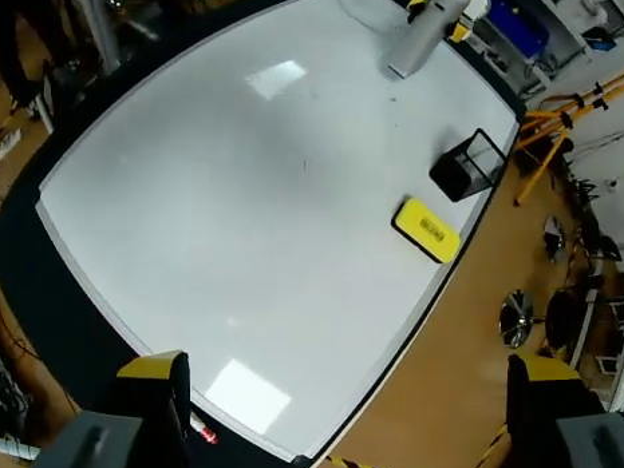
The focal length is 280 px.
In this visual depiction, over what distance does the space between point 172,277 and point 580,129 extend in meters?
2.791

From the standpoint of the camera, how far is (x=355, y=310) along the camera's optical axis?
36.7 cm

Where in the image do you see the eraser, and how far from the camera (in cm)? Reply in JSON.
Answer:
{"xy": [429, 229], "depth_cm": 38.8}

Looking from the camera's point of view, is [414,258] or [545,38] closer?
[414,258]

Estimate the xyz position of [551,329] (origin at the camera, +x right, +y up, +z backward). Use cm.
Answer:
(121.1, -50.4, -100.3)

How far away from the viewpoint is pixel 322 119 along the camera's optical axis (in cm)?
41.3

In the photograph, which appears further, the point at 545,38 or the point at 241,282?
the point at 545,38

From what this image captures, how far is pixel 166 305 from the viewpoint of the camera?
318 millimetres

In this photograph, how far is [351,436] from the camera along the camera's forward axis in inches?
41.26

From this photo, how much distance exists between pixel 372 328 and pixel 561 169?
2.605 metres

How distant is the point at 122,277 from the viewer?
31.1cm

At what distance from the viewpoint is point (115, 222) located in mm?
321

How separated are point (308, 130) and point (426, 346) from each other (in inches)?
47.28

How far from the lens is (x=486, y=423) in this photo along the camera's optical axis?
1.181 metres

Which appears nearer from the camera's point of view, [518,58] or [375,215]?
[375,215]

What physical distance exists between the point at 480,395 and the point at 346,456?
83.7 centimetres

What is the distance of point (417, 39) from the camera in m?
0.321

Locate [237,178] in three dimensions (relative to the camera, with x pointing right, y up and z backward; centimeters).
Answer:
(-10.2, 7.4, -36.9)
